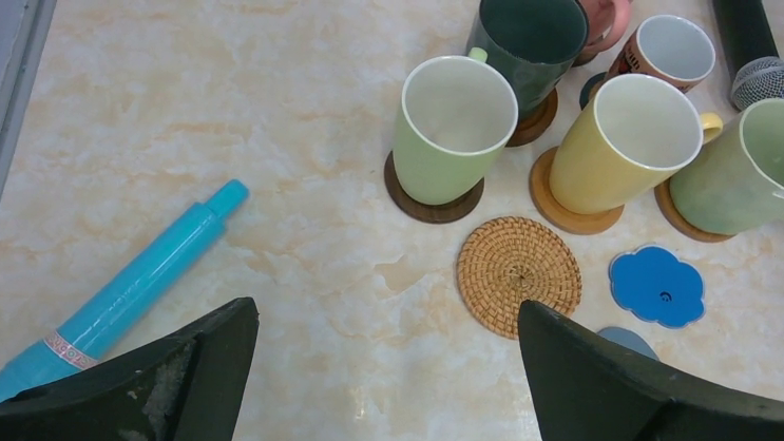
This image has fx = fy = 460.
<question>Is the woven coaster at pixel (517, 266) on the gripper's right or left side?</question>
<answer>I'm going with right.</answer>
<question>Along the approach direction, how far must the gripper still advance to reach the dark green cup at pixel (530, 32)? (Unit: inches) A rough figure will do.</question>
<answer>13 in more.</answer>
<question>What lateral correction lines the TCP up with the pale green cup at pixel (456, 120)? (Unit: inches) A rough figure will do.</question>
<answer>My estimate is 2 in right.</answer>
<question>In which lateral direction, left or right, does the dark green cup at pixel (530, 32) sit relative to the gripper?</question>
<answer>The answer is right.</answer>
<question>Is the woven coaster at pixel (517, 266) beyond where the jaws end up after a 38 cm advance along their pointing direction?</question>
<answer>nope</answer>
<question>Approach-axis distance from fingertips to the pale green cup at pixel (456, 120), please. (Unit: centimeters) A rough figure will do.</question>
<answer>24 cm more.</answer>
